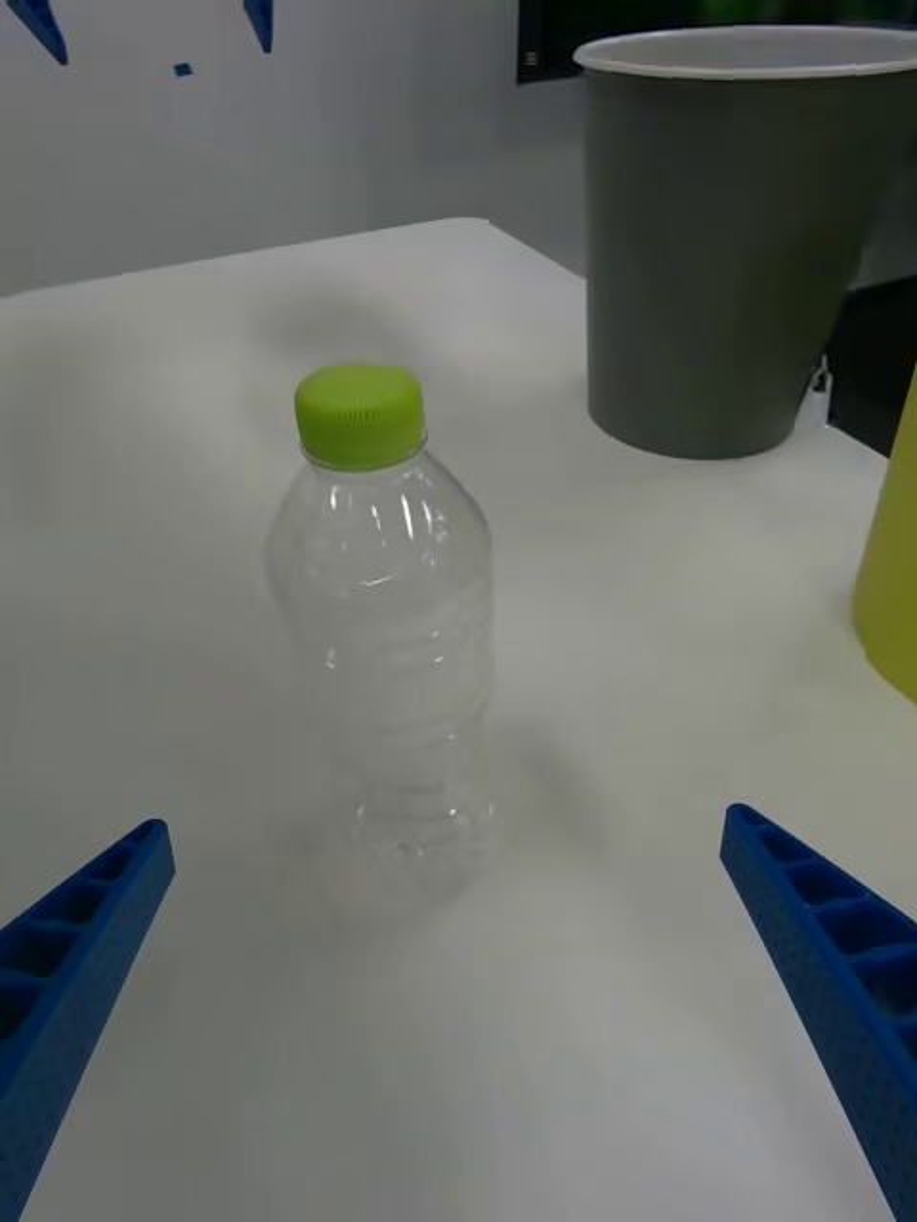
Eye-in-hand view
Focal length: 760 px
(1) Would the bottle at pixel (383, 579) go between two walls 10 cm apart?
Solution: Yes.
